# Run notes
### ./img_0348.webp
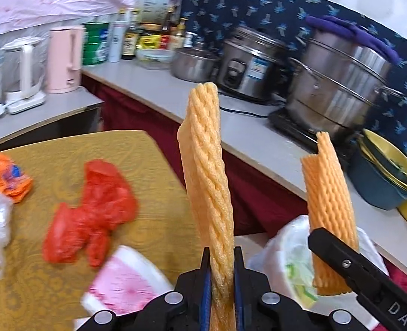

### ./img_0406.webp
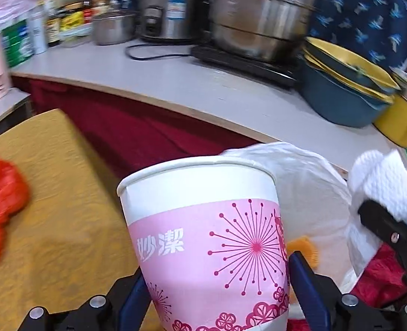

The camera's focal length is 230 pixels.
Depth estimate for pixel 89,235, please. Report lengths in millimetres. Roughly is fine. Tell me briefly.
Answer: The distance from the camera to pixel 89,235 is 240 mm.
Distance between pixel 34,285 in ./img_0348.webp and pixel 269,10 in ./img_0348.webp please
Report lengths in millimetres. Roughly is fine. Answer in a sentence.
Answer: distance from pixel 34,285 in ./img_0348.webp to pixel 269,10 in ./img_0348.webp is roughly 1161 mm
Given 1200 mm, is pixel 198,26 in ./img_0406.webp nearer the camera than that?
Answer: Yes.
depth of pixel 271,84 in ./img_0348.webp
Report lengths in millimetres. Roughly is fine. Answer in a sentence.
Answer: From where the picture was taken, pixel 271,84 in ./img_0348.webp is about 804 mm away.
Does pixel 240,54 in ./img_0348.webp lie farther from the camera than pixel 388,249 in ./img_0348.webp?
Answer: Yes.
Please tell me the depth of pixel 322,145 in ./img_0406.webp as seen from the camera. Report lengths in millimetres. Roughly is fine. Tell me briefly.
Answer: Pixel 322,145 in ./img_0406.webp lies at roughly 366 mm from the camera.
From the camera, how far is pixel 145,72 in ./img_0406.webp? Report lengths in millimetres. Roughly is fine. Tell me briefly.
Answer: Pixel 145,72 in ./img_0406.webp sits 505 mm from the camera.
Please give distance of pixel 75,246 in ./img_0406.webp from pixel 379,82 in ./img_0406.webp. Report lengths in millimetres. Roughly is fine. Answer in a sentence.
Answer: The distance of pixel 75,246 in ./img_0406.webp from pixel 379,82 in ./img_0406.webp is about 555 mm.
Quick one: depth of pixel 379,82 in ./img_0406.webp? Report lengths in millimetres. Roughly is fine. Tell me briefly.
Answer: Pixel 379,82 in ./img_0406.webp is at a depth of 326 mm.
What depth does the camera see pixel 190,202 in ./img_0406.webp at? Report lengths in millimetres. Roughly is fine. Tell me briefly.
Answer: Measured from the camera, pixel 190,202 in ./img_0406.webp is 85 mm away.
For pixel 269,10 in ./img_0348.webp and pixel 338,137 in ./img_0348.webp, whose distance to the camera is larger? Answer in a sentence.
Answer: Checking pixel 269,10 in ./img_0348.webp against pixel 338,137 in ./img_0348.webp, the farther from the camera turns out to be pixel 269,10 in ./img_0348.webp.
